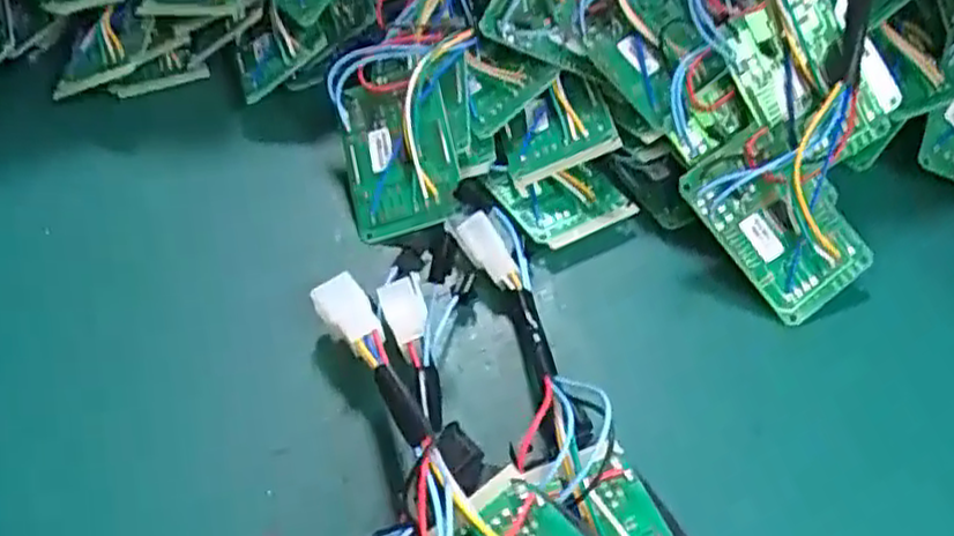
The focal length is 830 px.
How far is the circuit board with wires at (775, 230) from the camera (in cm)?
34.6
